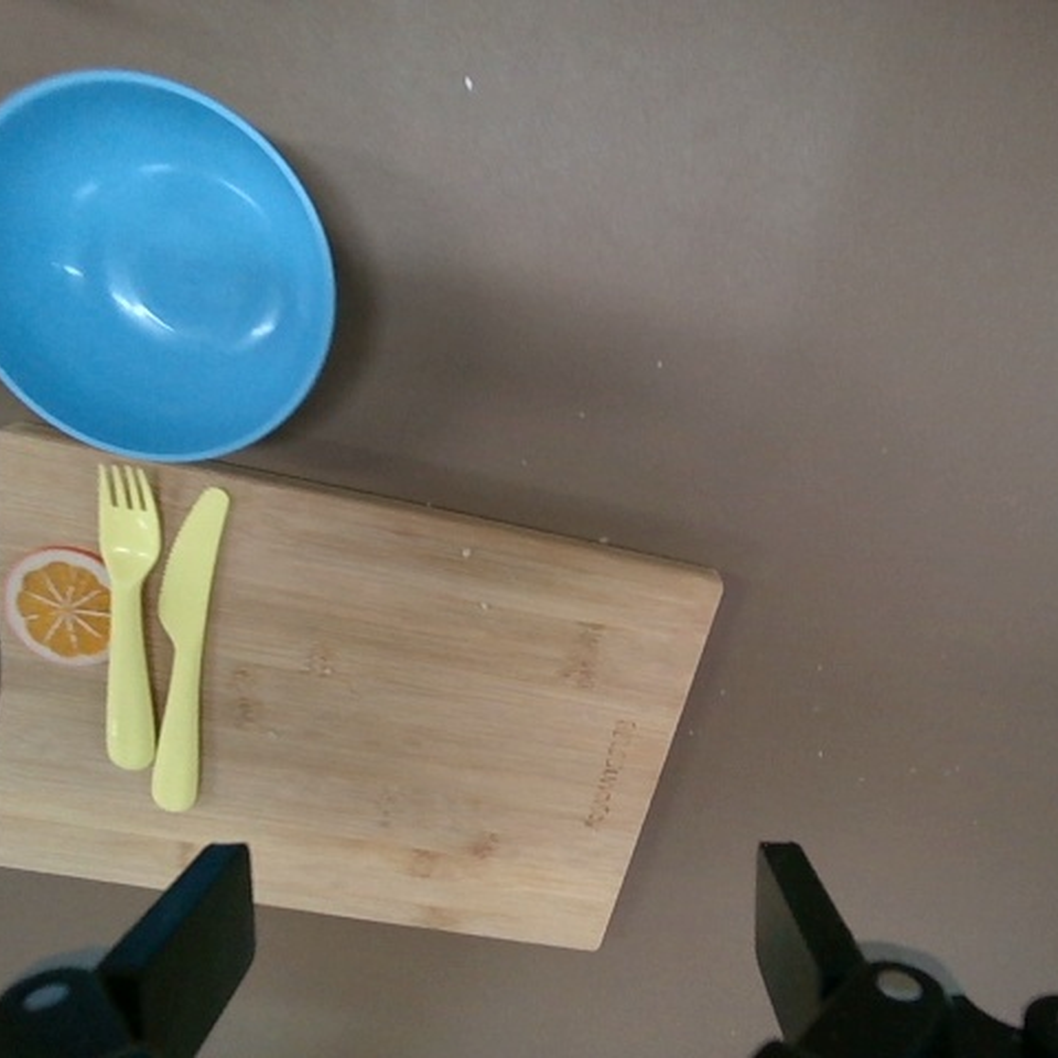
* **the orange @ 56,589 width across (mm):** 47
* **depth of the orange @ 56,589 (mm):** 382
